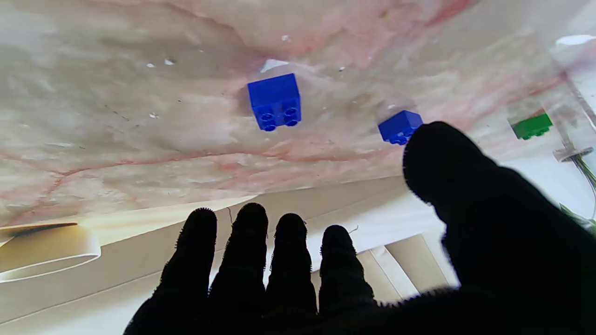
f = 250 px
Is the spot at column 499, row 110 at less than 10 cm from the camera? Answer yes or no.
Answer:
No.
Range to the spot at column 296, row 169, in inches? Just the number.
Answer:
14.0
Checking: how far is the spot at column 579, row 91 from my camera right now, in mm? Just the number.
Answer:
301
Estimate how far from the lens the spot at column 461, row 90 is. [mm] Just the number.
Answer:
240
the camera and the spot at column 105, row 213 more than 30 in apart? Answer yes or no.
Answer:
No.
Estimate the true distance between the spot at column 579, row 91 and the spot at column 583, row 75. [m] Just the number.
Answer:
0.061
